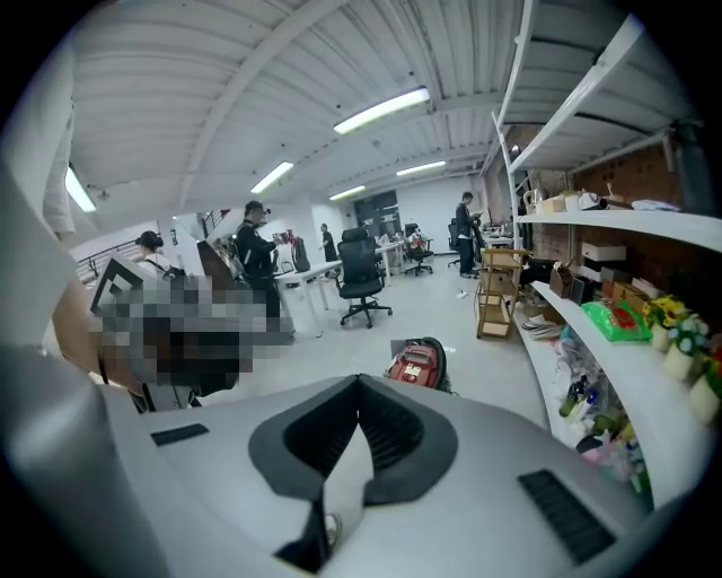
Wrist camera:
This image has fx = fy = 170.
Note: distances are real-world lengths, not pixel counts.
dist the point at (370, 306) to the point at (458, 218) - 2.4 metres
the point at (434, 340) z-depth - 0.8 metres
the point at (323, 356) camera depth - 1.6 metres
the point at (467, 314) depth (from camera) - 1.8 metres
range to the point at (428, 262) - 4.5 metres
